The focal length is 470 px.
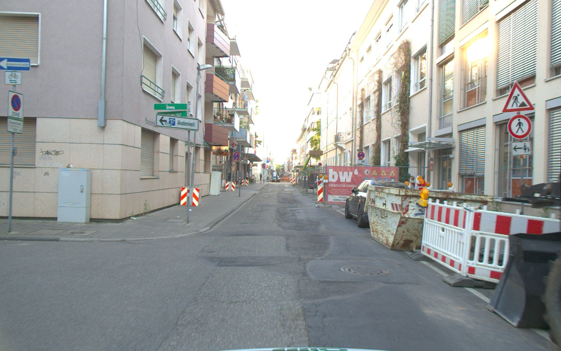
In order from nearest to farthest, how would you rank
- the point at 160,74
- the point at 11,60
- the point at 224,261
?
1. the point at 224,261
2. the point at 11,60
3. the point at 160,74

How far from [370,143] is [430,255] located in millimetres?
29612

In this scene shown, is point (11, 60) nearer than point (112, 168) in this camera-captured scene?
Yes

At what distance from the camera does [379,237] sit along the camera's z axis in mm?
11246

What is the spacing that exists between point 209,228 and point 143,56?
5.86 metres

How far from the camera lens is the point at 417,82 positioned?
84.2ft

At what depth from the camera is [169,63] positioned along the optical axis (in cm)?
1860

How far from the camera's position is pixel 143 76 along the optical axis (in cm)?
1501

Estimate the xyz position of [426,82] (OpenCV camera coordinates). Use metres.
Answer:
(6.91, -4.19, 23.09)

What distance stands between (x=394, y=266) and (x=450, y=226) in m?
1.11

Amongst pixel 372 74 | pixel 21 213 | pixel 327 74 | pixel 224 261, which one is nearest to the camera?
pixel 224 261

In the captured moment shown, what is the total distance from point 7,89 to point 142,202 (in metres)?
4.95

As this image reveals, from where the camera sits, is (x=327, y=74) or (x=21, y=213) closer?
(x=21, y=213)

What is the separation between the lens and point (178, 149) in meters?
20.8

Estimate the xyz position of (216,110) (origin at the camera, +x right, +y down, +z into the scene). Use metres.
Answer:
(-4.99, -4.32, 34.52)

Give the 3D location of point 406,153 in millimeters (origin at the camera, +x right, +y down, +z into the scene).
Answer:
(6701, -1032, 26112)

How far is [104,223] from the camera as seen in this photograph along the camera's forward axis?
1328 cm

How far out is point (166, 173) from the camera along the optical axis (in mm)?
18424

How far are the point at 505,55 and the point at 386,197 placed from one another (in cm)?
786

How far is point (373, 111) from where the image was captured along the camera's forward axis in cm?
3693

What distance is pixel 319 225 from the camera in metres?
14.4

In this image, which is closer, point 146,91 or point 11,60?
point 11,60

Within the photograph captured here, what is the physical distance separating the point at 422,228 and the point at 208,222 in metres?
7.23
